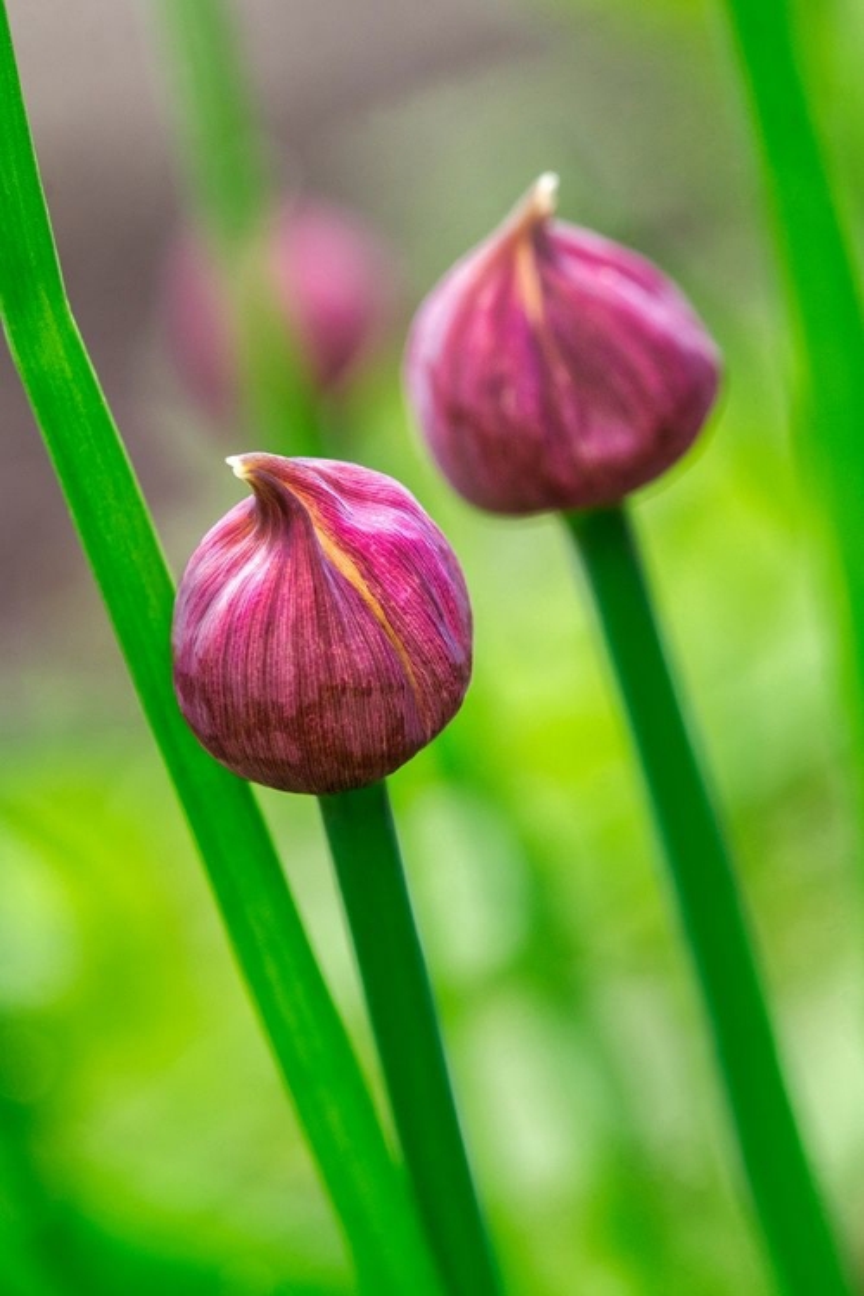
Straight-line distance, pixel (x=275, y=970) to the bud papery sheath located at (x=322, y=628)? 0.8 in
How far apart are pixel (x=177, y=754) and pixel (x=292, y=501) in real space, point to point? 0.6 in
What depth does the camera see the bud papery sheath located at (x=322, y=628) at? 4.7 in
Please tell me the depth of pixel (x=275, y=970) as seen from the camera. 5.1 in
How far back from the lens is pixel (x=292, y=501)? 4.7 in
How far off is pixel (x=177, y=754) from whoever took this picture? 5.0 in
